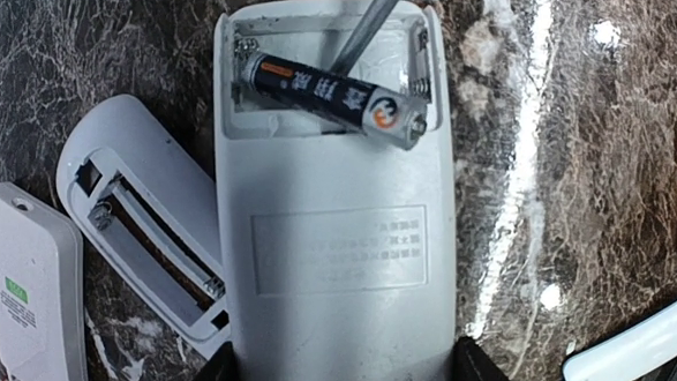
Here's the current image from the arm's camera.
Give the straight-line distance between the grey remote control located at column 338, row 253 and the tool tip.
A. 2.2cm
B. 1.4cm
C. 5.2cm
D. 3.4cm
D
